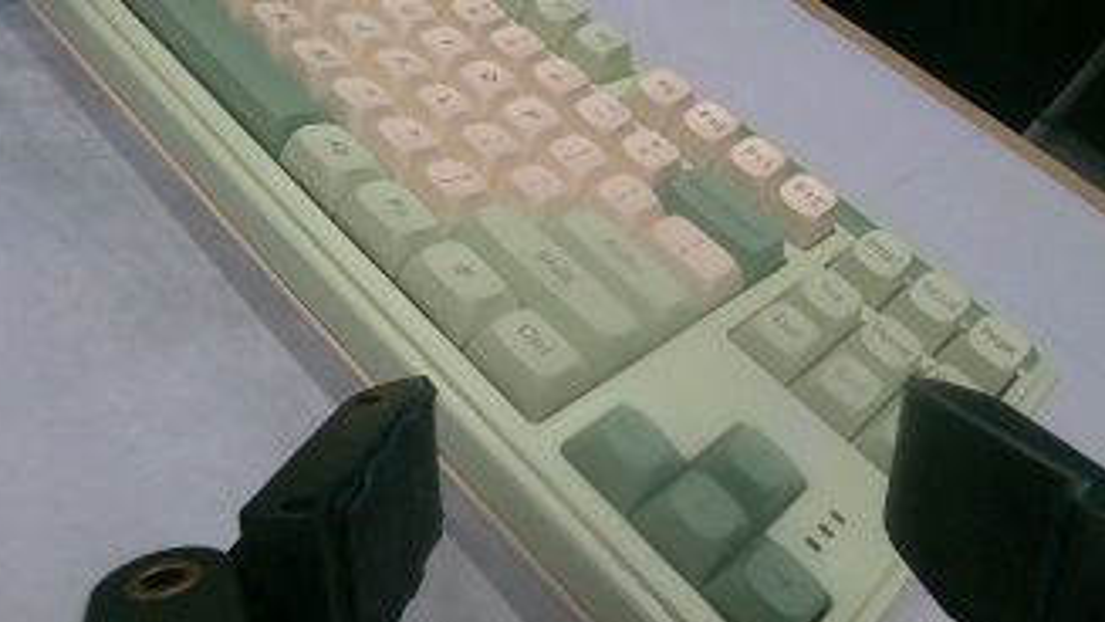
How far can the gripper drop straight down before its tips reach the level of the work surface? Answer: 5.4 centimetres
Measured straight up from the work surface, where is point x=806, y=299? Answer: 3.4 centimetres
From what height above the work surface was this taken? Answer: 13.7 centimetres
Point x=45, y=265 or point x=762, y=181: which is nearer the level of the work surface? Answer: point x=45, y=265
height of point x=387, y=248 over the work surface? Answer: 2.5 centimetres
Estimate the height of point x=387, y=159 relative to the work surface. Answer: 2.7 centimetres
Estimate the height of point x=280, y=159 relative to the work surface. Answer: 2.1 centimetres
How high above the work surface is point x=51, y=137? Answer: 0.0 centimetres
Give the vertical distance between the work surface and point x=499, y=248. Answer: 2.9 centimetres
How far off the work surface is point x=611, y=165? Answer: 3.1 centimetres
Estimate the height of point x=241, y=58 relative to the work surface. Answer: 2.8 centimetres
